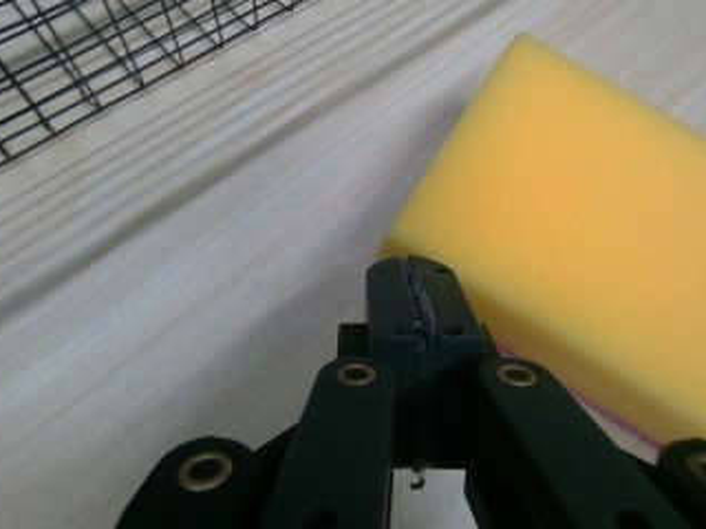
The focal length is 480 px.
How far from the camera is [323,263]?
133mm

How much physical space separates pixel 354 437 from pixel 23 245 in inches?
4.48

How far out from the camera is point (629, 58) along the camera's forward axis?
0.549 feet

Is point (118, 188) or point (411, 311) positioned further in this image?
point (118, 188)

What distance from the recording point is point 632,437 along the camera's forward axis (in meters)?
0.110

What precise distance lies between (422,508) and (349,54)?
0.436ft

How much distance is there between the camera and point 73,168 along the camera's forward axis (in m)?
0.134

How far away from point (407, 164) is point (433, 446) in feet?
0.296

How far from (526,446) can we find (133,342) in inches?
3.98

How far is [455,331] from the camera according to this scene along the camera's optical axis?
78mm

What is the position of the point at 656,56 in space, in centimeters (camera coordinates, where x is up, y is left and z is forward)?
(7.5, -11.0, 16.9)

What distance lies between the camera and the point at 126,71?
146 millimetres

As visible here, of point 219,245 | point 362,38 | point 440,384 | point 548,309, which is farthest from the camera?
point 362,38

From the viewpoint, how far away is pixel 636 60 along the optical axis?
0.549ft

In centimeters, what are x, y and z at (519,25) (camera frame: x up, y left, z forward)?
(8.4, -5.9, 16.7)

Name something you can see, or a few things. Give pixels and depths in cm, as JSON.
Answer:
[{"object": "sponge", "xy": [649, 274], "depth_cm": 11.1}]

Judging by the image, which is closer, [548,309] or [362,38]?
[548,309]

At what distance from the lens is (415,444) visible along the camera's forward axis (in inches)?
3.09
